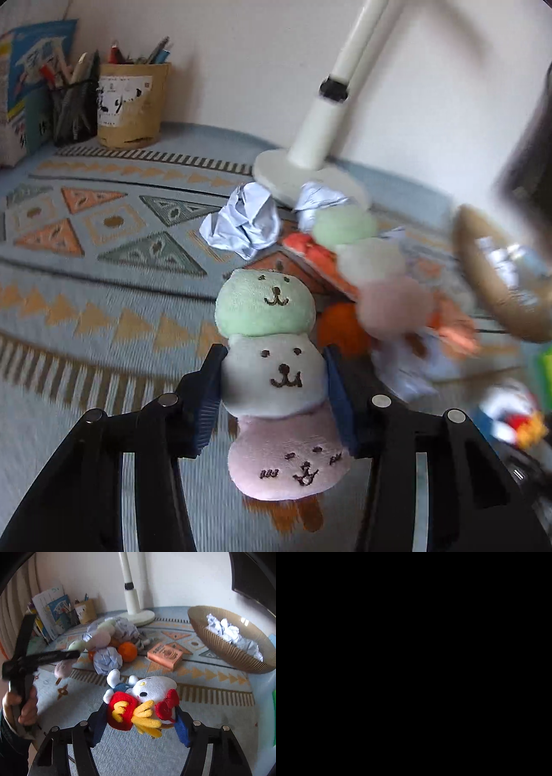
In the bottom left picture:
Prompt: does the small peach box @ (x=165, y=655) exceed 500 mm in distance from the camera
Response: no

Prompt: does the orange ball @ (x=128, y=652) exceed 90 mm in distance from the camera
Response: yes

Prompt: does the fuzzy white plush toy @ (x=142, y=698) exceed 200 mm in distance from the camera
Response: no

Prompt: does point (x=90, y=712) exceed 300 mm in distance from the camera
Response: no

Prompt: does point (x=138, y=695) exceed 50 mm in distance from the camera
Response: yes

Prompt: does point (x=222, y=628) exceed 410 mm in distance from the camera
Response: no

